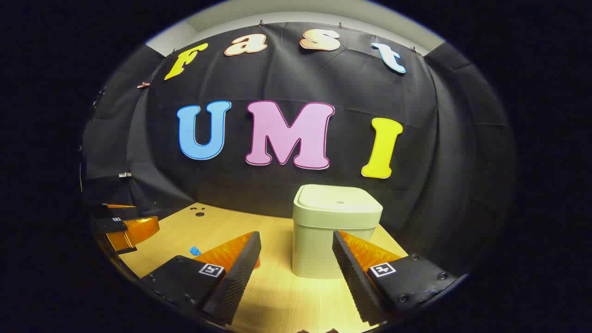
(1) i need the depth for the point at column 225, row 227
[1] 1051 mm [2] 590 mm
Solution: 2
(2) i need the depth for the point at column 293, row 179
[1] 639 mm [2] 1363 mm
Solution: 1
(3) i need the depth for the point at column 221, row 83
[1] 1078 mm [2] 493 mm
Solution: 2
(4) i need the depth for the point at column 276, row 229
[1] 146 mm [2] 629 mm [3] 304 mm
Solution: 2
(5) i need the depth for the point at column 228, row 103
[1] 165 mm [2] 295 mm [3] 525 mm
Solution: 3
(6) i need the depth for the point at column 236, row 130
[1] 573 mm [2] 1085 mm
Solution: 1
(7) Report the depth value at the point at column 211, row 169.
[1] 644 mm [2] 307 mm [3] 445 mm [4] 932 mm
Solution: 1
